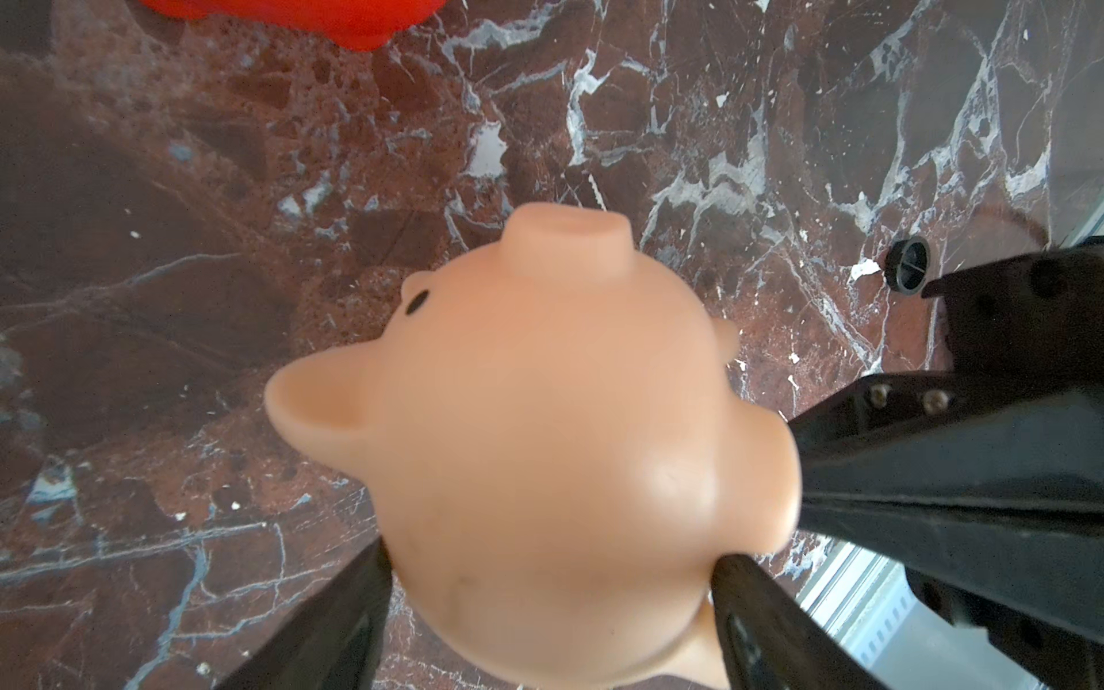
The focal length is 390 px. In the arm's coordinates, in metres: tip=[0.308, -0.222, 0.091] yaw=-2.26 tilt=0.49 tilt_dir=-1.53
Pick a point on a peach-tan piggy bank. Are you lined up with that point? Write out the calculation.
Peach-tan piggy bank: at (546, 434)
Spot straight below the gripper: (549, 562)
Error right in the picture ≈ -0.007 m
Error up in the picture ≈ 0.037 m
Picture right, in the arm's axes = (cos(yaw), sin(yaw)) = (cos(-2.26), sin(-2.26)) = (-0.636, -0.772)
Picture up, in the arm's axes = (-sin(yaw), cos(yaw)) = (0.772, -0.636)
Move = error right × picture right + error up × picture up = -0.007 × (-0.636, -0.772) + 0.037 × (0.772, -0.636) = (0.033, -0.018) m
New position = tip + move = (0.308, -0.222) + (0.033, -0.018) = (0.341, -0.240) m
Distance to move = √(0.033² + (-0.018)²) = 0.038 m
Lined up (within 0.02 m)? 0.038 ≥ 0.02, so no
